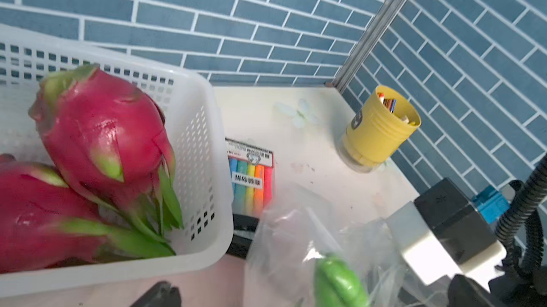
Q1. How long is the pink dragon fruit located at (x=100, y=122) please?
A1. 17.7 cm

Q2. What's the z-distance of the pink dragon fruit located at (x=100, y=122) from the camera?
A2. 23.1 cm

